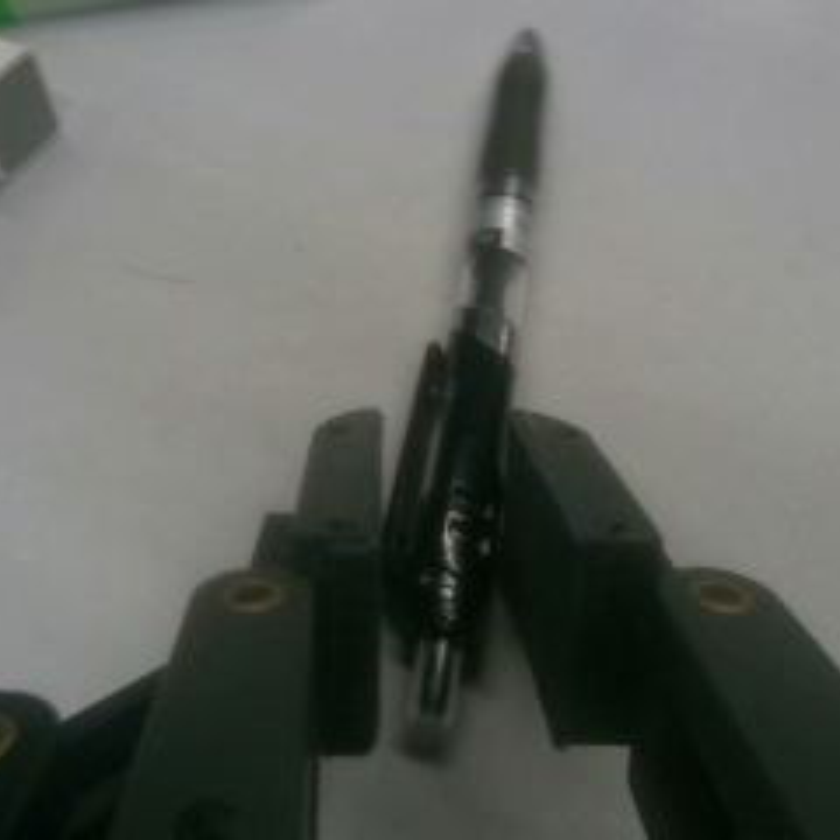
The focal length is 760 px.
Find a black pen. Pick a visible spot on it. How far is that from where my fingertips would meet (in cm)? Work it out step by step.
Where the fingertips would meet: pixel (436, 464), depth ≈ 11.2 cm
Black pen: pixel (442, 526), depth ≈ 8.8 cm
Ahead = object depth − fingertip depth = 8.8 − 11.2 = -2.4 cm
Right of the fingertips ≈ -0.1 cm
Down from the fingertips ≈ 0.6 cm
Straight-line distance = √(ahead² + right² + down²) = √((-2.4)² + (-0.1)² + 0.6²) = 2.5 cm
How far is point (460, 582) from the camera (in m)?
0.09
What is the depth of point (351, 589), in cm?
6.9
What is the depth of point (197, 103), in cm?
16.5
